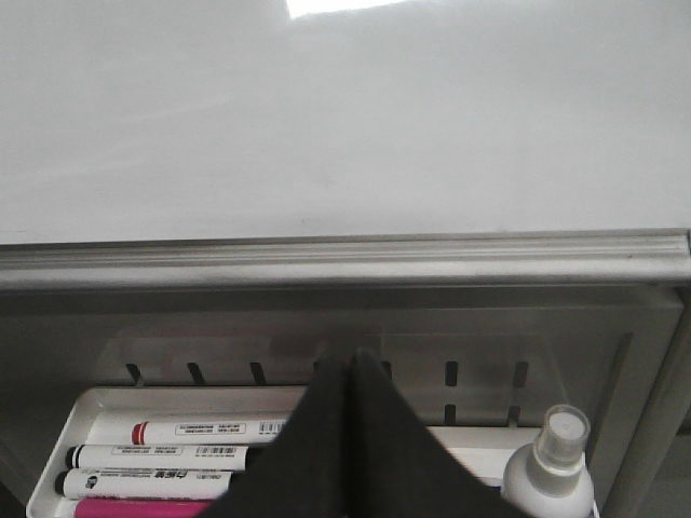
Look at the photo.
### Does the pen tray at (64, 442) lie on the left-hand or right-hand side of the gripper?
Left

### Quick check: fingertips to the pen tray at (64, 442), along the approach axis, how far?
Approx. 16.7 cm

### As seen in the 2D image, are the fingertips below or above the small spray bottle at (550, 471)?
Above

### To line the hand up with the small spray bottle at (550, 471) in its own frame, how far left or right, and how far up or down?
9.7 cm right; 12.0 cm down

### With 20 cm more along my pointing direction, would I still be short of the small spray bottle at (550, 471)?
No

